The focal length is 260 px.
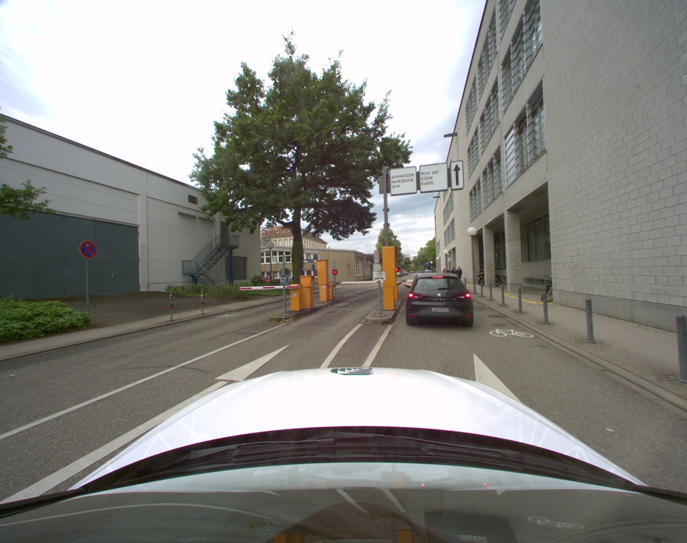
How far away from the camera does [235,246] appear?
74.6ft

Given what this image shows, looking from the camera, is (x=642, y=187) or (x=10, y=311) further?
(x=10, y=311)

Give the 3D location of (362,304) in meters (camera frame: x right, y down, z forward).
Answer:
(0.65, 1.60, 11.95)

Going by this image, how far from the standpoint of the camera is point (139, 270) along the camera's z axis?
16430mm

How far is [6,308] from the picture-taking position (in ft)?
26.5

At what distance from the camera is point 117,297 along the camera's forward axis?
13.6m

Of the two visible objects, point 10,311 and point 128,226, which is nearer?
point 10,311

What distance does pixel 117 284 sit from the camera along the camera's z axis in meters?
15.2

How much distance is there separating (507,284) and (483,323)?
9.69 meters

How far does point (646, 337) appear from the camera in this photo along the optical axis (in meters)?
5.02

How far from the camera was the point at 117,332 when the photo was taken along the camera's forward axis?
7690 millimetres

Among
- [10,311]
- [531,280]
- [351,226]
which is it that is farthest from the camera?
[351,226]

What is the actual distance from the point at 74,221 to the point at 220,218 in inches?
406

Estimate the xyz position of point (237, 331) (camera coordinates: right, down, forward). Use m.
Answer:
(-3.13, 1.71, 7.23)

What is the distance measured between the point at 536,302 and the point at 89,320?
16296mm

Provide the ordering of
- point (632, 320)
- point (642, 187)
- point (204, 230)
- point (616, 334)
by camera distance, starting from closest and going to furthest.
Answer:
point (616, 334) < point (642, 187) < point (632, 320) < point (204, 230)

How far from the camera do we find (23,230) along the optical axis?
460 inches

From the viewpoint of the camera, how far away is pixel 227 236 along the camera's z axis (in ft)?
78.3

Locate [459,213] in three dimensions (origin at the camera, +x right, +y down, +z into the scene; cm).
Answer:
(1390, -699, 3224)

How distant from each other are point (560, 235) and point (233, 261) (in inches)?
959

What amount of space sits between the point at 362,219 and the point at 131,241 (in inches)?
624

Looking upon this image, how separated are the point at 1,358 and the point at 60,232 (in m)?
11.0

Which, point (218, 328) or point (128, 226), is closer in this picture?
point (218, 328)
